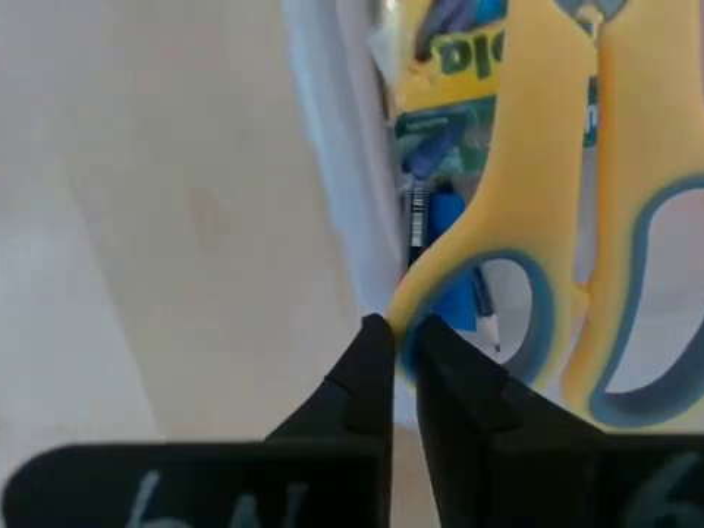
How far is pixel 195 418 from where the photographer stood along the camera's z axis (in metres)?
0.209

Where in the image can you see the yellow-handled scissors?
[580,220]

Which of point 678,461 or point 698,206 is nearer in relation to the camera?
point 678,461

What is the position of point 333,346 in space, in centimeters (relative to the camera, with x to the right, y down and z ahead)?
(-0.7, 3.3, 18.9)

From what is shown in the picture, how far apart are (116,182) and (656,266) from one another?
196 millimetres

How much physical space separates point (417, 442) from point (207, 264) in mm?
112

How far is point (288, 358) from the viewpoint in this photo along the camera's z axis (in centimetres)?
19.3

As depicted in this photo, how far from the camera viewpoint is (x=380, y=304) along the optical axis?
0.181 meters

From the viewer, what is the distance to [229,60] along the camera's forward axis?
161mm

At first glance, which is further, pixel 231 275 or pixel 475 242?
pixel 231 275

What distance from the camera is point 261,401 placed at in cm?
20.1

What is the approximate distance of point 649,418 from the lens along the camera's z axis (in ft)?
0.365

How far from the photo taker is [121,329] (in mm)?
199

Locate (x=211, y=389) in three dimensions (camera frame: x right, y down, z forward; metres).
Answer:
(-0.059, 0.053, 0.203)

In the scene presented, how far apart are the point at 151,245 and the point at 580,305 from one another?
0.154 metres

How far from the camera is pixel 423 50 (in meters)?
0.111

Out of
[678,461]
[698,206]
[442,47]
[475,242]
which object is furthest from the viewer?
[698,206]

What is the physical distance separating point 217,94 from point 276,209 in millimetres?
44
